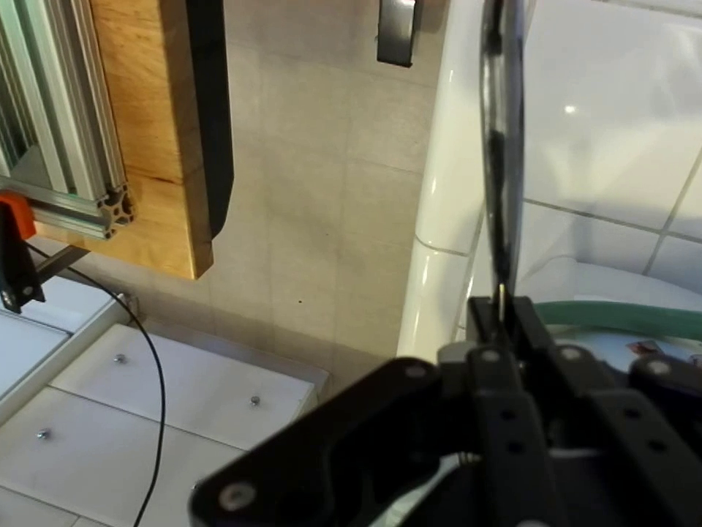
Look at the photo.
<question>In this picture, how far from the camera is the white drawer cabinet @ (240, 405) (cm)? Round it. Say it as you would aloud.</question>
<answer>one hundred seventy-three centimetres</answer>
